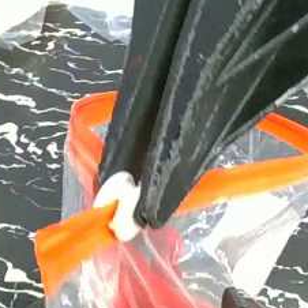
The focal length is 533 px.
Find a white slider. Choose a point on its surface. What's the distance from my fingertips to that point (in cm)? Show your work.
Where the fingertips would meet: at (152, 303), depth ≈ 14.9 cm
White slider: at (120, 204), depth ≈ 13.1 cm
Ahead = object depth - fingertip depth = 13.1 - 14.9 = -1.8 cm
Right of the fingertips ≈ -0.7 cm
Down from the fingertips ≈ -2.6 cm
Total distance = √(ahead² + right² + down²) = √((-1.8)² + (-0.7)² + (-2.6)²) = 3.2 cm
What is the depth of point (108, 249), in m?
0.132
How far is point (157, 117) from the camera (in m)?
0.127
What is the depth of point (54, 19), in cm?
70.6
